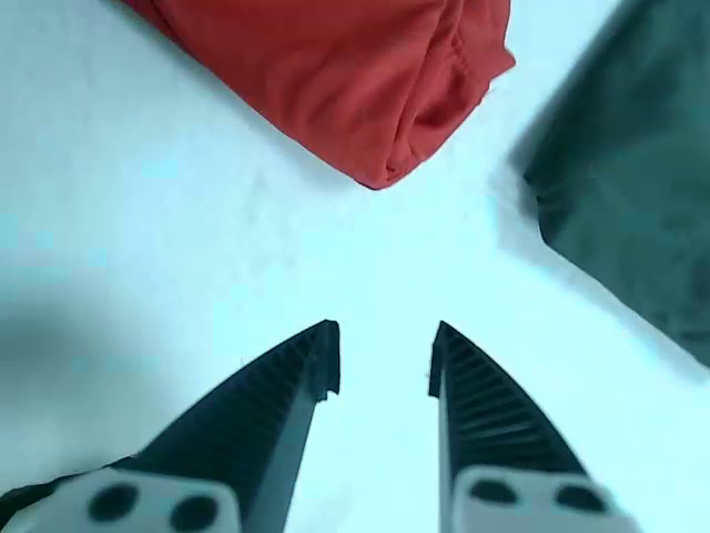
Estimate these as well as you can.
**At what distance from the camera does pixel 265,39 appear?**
7.5 in.

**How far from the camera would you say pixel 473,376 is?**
4.4 in.

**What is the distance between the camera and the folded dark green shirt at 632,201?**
8.9 in.

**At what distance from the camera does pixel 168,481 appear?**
3.0 in.

